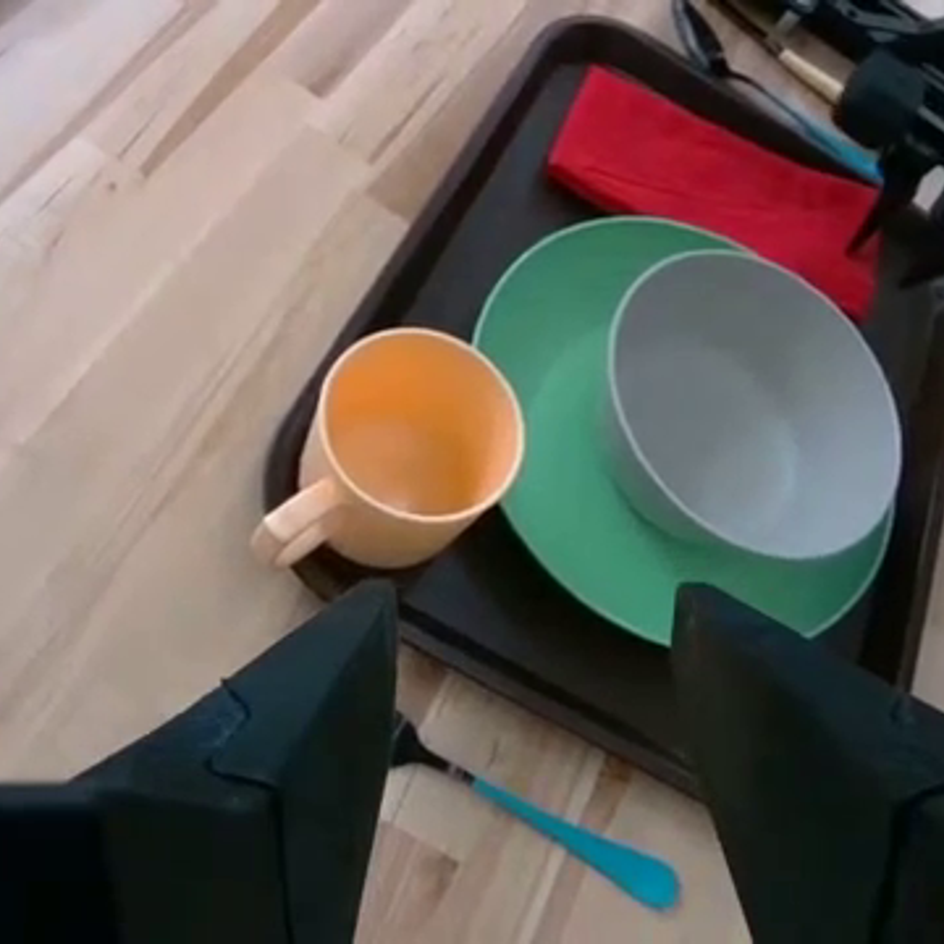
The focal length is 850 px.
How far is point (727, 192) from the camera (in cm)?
56.9
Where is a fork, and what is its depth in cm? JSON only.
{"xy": [635, 869], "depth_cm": 39.6}
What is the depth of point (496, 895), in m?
0.376
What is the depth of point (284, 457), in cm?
40.2
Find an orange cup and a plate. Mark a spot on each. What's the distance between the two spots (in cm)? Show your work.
Orange cup: pixel (415, 436), depth: about 42.3 cm
Plate: pixel (607, 554), depth: about 45.0 cm
Gap across the image: about 11.7 cm
Depth gap = 45.0 - 42.3 = 2.7 cm
Total distance = sqrt(gap across the image^2 + depth gap^2) = sqrt(11.7^2 + 2.7^2) = 12.0 cm
